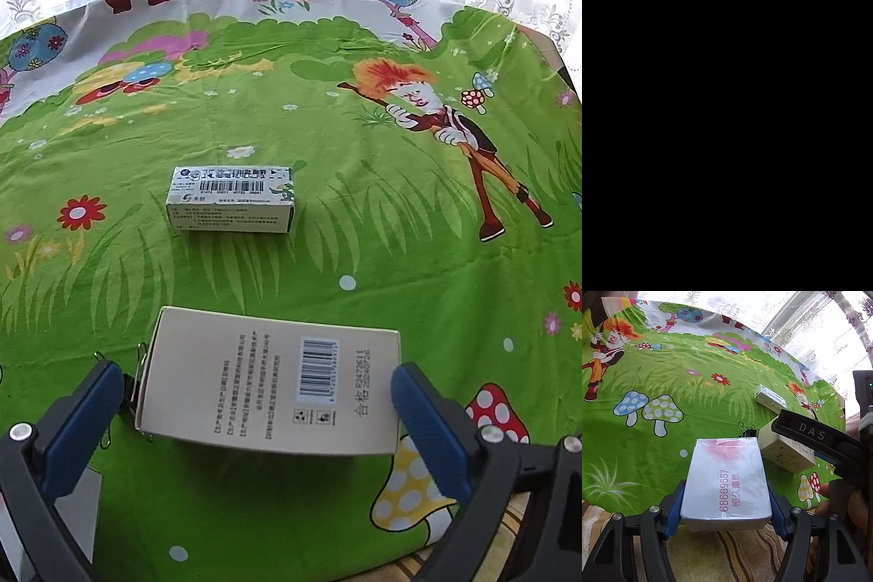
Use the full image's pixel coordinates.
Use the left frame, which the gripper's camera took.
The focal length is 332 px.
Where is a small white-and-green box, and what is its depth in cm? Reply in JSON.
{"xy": [232, 198], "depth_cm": 18.4}
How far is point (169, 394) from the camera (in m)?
0.112
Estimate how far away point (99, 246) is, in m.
0.202
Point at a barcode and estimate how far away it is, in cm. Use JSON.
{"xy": [317, 372], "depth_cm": 11.6}
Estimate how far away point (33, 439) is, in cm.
6.1
